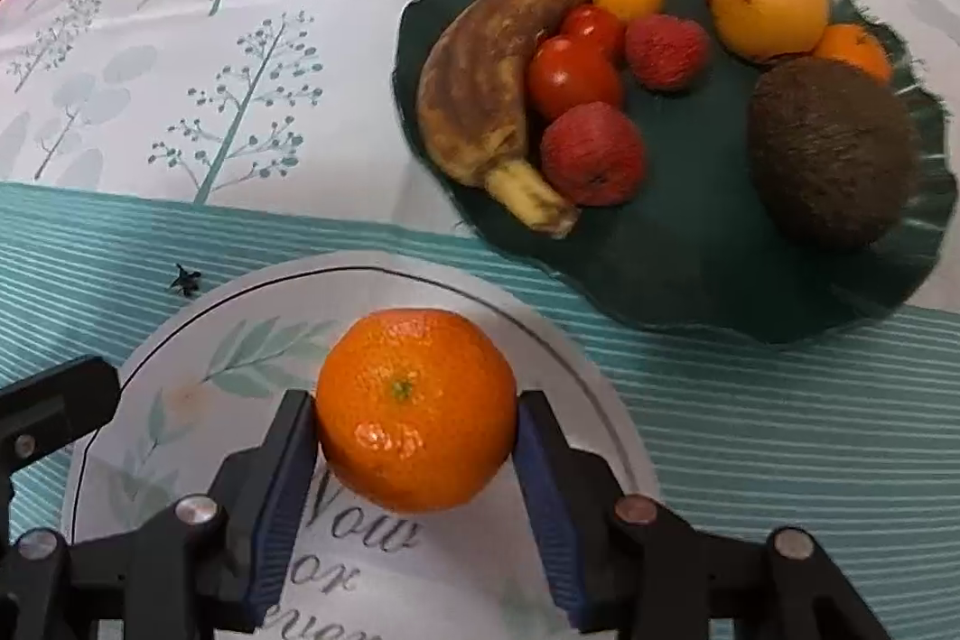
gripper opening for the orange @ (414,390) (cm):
4.1
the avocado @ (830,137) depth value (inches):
4.8
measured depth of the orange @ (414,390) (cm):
10.3
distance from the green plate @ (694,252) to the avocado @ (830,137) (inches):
2.4
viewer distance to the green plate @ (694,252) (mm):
164
